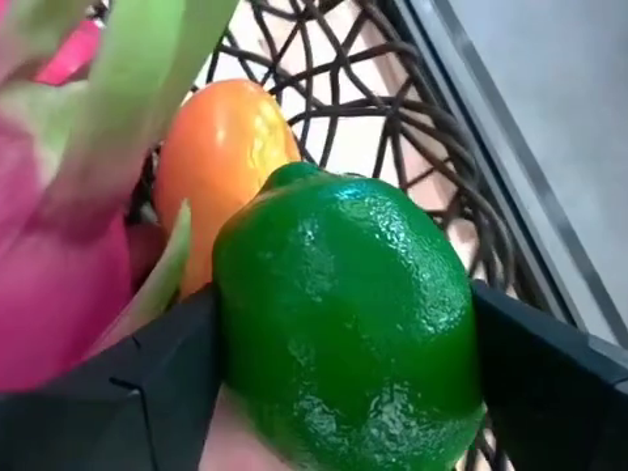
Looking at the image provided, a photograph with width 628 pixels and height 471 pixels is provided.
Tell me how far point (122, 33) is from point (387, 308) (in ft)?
0.22

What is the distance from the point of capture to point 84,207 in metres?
0.09

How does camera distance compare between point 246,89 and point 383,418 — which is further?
point 246,89

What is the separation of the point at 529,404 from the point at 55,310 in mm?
100

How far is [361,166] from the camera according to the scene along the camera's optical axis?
245mm

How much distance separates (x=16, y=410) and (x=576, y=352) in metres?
0.08

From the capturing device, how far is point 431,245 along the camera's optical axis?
86 millimetres

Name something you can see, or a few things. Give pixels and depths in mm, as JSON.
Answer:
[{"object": "green lime", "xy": [344, 314], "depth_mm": 79}]

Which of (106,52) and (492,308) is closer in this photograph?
(106,52)

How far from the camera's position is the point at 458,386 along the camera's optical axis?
0.08m

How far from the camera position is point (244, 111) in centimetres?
13.4

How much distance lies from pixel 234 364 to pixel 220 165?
6.2 centimetres

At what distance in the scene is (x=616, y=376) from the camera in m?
0.06

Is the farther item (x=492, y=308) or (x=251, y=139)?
(x=251, y=139)

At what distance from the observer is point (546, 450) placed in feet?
0.26

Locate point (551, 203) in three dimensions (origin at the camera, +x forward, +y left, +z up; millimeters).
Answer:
(1372, -768, 104)

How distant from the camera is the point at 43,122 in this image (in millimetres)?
89

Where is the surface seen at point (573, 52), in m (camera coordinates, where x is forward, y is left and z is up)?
(1.500, -0.921, 0.647)
